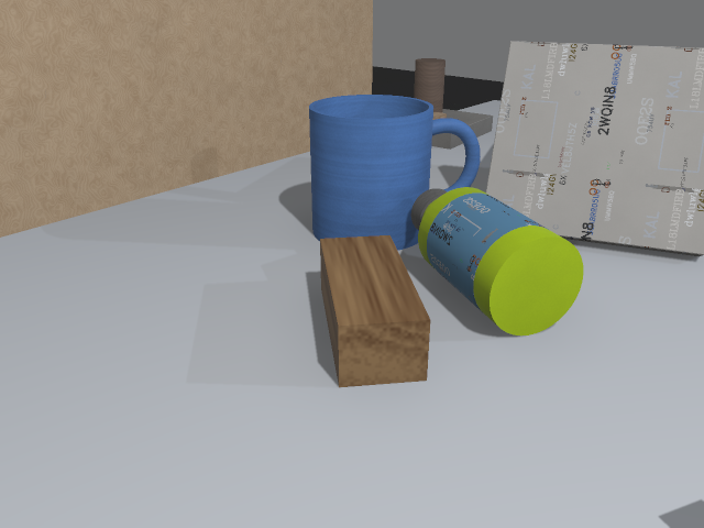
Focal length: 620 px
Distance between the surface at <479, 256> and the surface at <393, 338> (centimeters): 6.8
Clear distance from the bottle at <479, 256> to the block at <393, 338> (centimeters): 1.9
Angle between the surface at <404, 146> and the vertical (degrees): 0
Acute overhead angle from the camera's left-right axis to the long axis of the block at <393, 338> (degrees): 83
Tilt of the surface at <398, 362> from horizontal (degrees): 90
